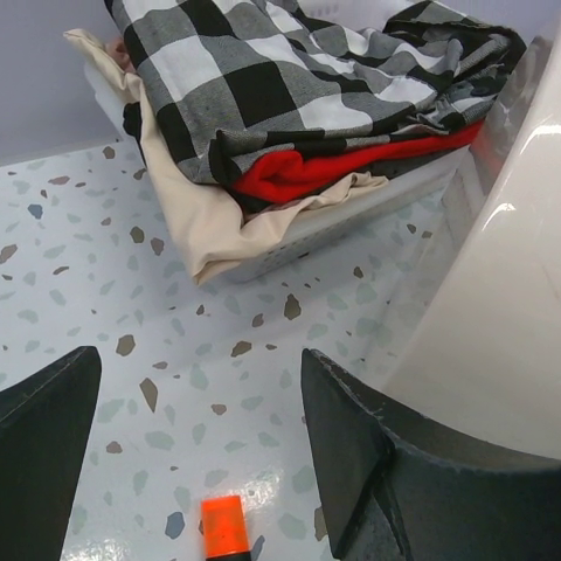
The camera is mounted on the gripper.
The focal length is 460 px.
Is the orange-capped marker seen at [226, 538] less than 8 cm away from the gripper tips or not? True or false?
false
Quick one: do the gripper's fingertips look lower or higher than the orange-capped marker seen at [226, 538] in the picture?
higher
